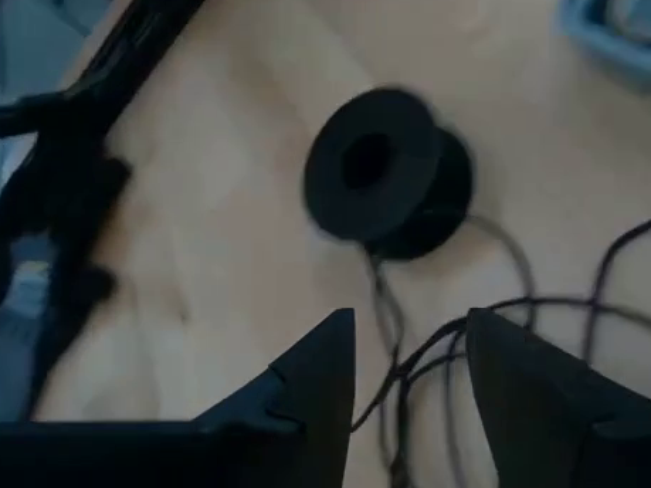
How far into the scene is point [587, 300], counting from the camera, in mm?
The camera sees point [587, 300] at a depth of 148 mm.
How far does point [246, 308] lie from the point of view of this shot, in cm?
In this image, the depth of point [246, 308] is roughly 25.7 cm.
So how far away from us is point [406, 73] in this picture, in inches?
The estimated depth of point [406, 73] from the camera is 8.9 in.
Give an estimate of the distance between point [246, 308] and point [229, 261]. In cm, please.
The straight-line distance between point [246, 308] and point [229, 261] is 3.5 cm.
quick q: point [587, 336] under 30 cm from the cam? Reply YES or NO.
YES
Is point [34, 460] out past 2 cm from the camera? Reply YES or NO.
YES
